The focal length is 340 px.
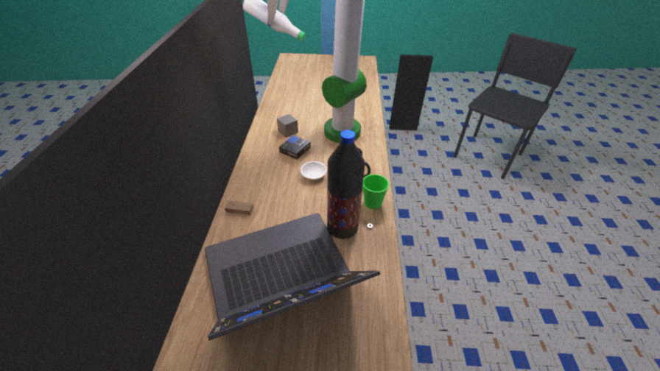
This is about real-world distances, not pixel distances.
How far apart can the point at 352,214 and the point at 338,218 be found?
38mm

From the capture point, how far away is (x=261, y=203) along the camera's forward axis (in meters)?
1.003

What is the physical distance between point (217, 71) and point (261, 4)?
0.350 meters

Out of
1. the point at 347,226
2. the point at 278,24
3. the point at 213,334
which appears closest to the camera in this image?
the point at 213,334

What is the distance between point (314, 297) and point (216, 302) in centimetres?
28.7

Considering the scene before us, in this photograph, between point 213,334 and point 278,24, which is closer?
point 213,334

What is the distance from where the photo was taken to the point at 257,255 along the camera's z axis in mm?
855

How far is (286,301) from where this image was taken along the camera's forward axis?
2.110 ft

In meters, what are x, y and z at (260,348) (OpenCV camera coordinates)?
(-0.145, 0.340, 0.700)

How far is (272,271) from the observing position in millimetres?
818

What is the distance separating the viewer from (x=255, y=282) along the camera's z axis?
797 mm

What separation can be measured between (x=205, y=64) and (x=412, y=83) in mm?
1804

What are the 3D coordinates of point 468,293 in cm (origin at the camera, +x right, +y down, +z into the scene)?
(74.5, 58.2, 181.3)

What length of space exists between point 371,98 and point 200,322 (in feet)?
3.624

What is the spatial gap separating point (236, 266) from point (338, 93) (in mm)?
625

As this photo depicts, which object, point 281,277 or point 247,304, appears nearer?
point 247,304

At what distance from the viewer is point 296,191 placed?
1.043 meters

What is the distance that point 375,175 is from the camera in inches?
38.60

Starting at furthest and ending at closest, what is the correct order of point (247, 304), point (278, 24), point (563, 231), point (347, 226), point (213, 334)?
point (563, 231) > point (278, 24) > point (347, 226) > point (247, 304) > point (213, 334)

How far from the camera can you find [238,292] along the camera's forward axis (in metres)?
0.778

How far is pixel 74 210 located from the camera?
0.669 m

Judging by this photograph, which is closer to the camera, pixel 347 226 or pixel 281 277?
pixel 281 277

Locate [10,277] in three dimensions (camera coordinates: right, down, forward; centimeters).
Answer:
(-51.6, 14.9, 54.3)
